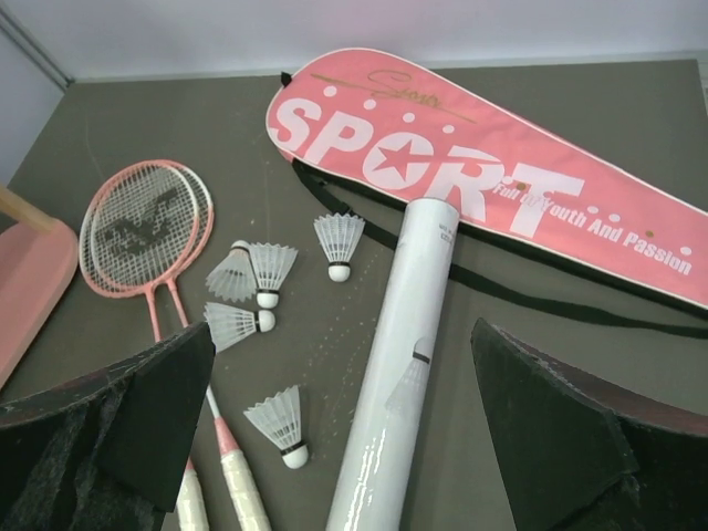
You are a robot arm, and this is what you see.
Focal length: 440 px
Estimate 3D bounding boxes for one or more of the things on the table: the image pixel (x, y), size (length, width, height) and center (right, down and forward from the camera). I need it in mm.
- white shuttlecock: [278, 417]; [71, 56, 48]; [-68, 175, 459] mm
- white shuttlecock: [339, 235]; [77, 57, 47]; [-24, -22, 551] mm
- white shuttlecock: [271, 263]; [76, 56, 46]; [-111, 11, 554] mm
- white shuttlecock: [233, 280]; [78, 55, 46]; [-147, 7, 565] mm

